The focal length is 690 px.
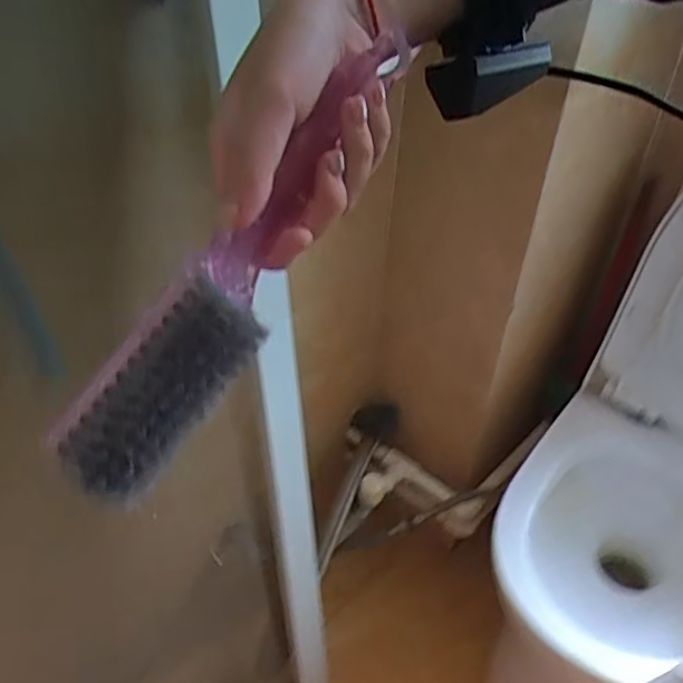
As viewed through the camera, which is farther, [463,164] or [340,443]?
[340,443]

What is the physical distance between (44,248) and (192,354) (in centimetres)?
51.3

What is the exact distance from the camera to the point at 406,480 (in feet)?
3.900

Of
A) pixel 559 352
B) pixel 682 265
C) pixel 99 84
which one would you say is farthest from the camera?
pixel 559 352

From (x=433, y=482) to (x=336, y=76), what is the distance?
98.1 centimetres

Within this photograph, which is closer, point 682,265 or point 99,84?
point 99,84

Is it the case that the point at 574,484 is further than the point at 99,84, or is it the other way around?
the point at 574,484

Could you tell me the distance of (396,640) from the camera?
3.879ft

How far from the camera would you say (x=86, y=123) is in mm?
503

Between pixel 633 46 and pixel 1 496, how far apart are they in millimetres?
912

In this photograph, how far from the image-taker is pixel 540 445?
1.036 meters

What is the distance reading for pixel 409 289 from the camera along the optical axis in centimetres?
100.3

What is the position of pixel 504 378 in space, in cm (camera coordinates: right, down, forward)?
(26.8, 6.1, 112.8)

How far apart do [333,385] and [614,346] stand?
437mm

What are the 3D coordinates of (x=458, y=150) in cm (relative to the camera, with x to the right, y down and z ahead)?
(13.9, -22.8, 82.2)

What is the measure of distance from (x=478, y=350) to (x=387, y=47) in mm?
851

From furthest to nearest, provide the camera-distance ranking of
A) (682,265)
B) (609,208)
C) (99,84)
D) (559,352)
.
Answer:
1. (559,352)
2. (609,208)
3. (682,265)
4. (99,84)

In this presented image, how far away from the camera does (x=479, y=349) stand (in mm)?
1129

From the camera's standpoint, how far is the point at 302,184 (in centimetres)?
30.3

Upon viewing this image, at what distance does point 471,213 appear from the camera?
0.923 metres

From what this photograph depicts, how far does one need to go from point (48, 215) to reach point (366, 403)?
67.0 cm

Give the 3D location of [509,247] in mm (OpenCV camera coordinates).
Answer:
(244, -137, 999)

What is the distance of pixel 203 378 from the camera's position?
10.38 inches
